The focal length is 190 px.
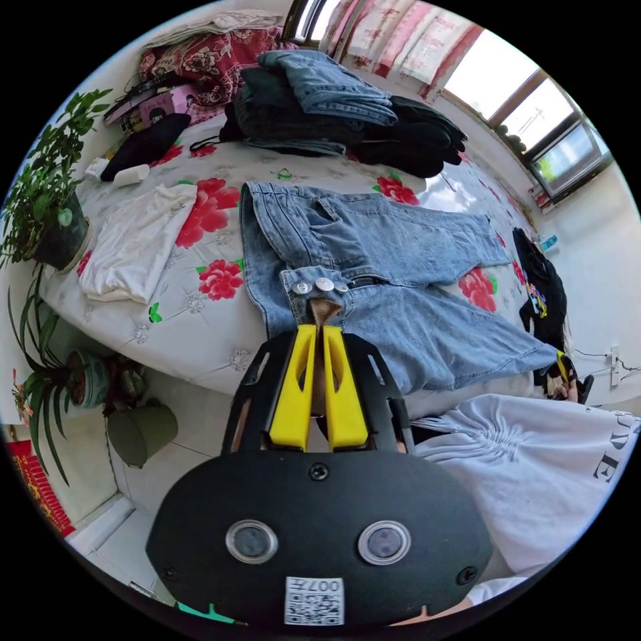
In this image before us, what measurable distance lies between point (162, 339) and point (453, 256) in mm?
894

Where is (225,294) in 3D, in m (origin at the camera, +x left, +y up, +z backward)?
(0.214, 0.069, -0.373)

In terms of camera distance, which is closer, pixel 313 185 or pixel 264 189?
pixel 264 189

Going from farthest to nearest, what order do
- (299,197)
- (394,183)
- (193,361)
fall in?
(394,183)
(299,197)
(193,361)

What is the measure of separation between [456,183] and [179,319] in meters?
1.564

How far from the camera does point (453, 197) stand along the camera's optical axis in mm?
737

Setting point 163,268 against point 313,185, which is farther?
point 313,185

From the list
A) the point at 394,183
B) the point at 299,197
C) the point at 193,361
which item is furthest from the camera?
the point at 394,183

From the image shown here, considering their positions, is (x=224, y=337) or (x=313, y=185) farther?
(x=313, y=185)

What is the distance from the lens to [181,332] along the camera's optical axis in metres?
0.332

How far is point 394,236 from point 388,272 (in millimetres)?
149

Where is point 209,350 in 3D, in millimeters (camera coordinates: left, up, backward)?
(232, -50, -341)

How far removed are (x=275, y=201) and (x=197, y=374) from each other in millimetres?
434

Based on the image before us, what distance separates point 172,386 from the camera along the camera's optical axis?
1152mm

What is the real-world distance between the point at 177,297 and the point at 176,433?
144.1 cm

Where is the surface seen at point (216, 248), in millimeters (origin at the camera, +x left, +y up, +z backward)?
(262, 189, -391)

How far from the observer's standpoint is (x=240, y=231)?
41.3 centimetres

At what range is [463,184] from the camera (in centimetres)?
85.1

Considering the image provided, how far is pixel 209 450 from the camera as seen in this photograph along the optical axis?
1.109m

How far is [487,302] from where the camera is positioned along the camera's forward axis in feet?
1.921

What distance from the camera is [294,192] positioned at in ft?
1.399

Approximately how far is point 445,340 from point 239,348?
49.1 cm

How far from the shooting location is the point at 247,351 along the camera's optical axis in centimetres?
35.6
